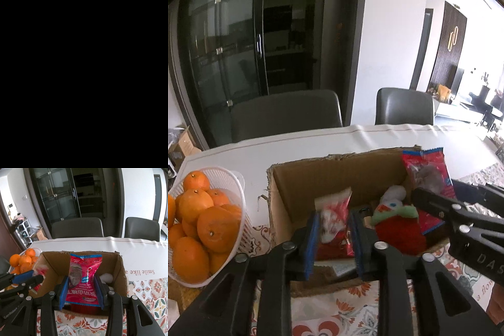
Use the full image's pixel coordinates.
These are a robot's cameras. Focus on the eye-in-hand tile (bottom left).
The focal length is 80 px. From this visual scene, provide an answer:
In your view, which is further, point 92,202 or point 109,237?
point 92,202

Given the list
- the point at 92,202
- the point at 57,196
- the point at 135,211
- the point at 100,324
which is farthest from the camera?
the point at 92,202

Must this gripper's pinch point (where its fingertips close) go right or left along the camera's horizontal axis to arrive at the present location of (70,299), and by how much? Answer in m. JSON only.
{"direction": "left", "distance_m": 0.018}

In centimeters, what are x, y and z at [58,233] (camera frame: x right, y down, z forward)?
(-18.9, -13.5, 56.0)

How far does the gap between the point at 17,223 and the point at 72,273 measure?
180.5 cm

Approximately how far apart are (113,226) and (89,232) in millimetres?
1172

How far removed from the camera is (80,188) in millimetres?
2341

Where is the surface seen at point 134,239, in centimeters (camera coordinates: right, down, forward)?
(33.0, -8.3, 44.1)

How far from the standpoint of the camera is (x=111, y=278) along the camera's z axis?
9.13 inches

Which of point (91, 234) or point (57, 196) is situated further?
point (57, 196)

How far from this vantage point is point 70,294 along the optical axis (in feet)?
0.345

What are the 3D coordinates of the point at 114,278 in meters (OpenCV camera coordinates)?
(0.093, 0.077, 0.217)

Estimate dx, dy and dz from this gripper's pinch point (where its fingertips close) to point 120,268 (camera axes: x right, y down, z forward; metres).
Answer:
(0.089, -0.007, 0.045)

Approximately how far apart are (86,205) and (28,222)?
7.157ft

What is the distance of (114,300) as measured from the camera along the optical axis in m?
0.061

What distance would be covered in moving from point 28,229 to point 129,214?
6.304 feet

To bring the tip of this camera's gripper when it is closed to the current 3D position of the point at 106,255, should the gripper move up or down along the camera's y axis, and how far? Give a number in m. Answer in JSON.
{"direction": "up", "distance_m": 0.035}

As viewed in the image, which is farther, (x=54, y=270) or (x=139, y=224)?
(x=139, y=224)

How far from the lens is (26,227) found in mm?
1326

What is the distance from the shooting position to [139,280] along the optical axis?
0.259 meters

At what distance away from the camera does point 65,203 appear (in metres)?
1.185

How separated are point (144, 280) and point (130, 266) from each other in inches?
3.80

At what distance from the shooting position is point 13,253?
4.465ft

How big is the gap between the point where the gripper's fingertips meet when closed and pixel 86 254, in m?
0.088

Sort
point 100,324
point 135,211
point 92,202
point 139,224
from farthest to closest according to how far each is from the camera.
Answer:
point 92,202
point 135,211
point 139,224
point 100,324

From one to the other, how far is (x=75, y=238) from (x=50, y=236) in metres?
1.385

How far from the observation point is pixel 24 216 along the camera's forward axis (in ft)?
4.179
